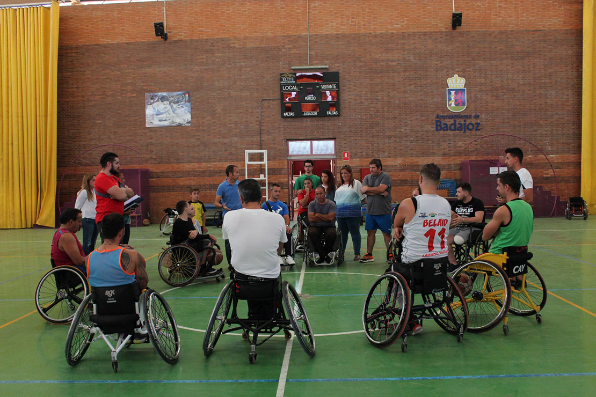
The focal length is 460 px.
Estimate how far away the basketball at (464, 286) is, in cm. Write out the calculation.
Edge pixels: (464, 273), (464, 296)
True size ≈ 21.4 cm
Size in pixels = 296 − 273 = 23 px
Distance = focal length × true size ÷ size in pixels = 460 × 21.4 ÷ 23 = 428.0 cm
